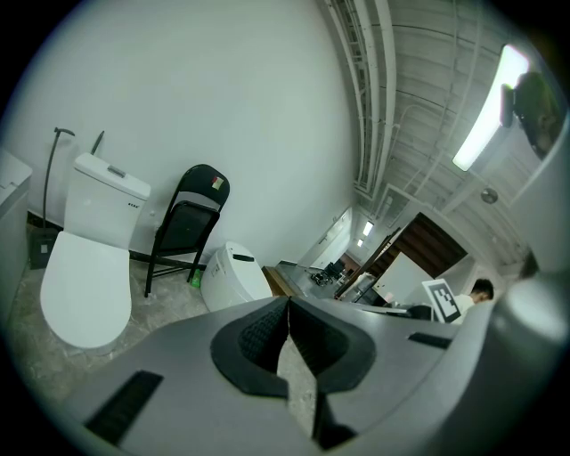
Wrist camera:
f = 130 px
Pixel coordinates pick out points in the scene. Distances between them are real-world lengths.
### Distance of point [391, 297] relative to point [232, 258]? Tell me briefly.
I'd say 8.7 feet.

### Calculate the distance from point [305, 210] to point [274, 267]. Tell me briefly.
Roughly 4.1 feet.

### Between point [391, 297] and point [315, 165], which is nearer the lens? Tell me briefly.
That would be point [315, 165].

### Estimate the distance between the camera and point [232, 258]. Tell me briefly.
3.5 feet, roughly.

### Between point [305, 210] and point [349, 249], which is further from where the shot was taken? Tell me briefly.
point [349, 249]

